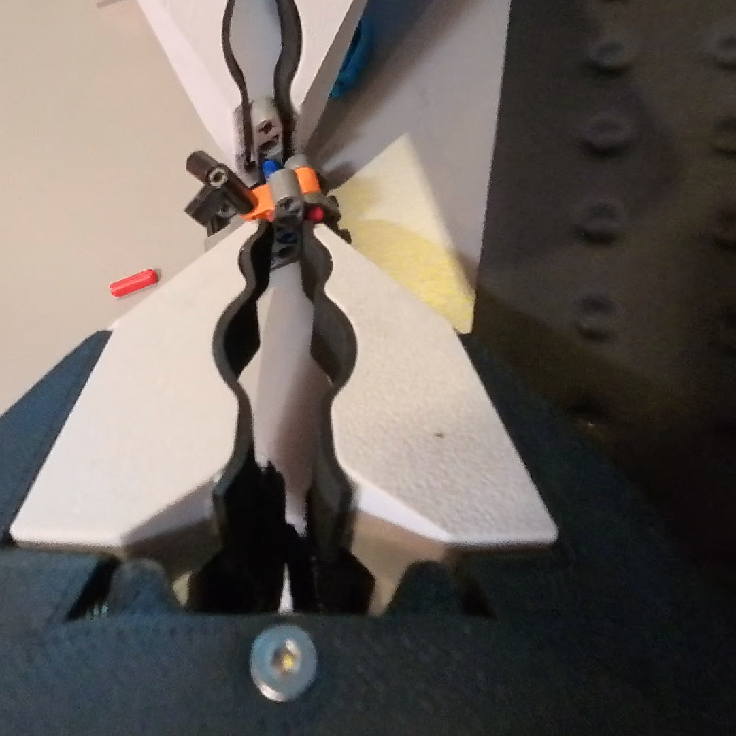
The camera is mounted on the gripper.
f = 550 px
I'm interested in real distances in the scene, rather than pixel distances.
Determine the distance from the point at (196, 86) to the point at (54, 405).
Answer: 9.4 cm
Determine the distance from the point at (378, 59) to the point at (351, 562).
Answer: 14.7 cm
Determine the distance from the point at (208, 679) to the point at (190, 131).
Answer: 17.2 cm
Nearer to camera: the point at (54, 405), or the point at (490, 673)?
Answer: the point at (490, 673)
